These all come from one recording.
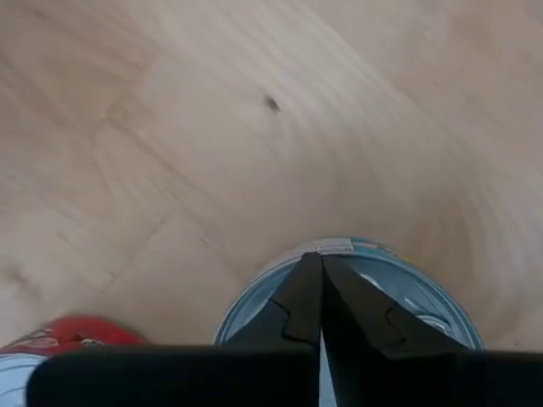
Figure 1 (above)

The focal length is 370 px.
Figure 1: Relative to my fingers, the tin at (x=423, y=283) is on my right.
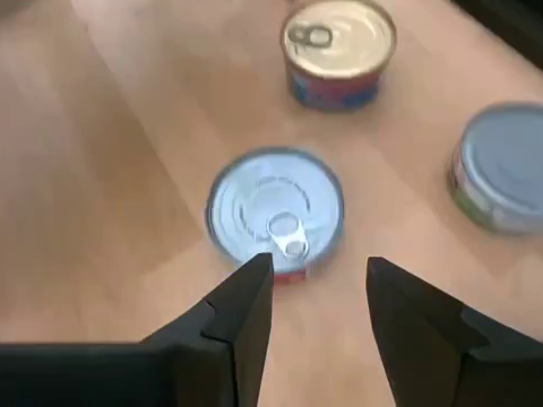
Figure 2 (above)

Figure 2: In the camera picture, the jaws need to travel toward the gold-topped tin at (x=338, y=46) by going up.
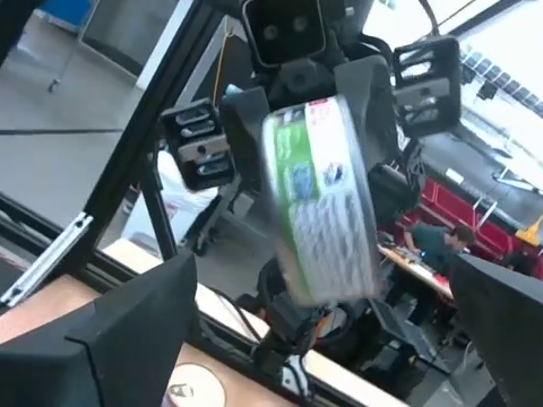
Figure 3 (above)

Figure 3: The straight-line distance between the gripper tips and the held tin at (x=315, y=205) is 2.3 centimeters.
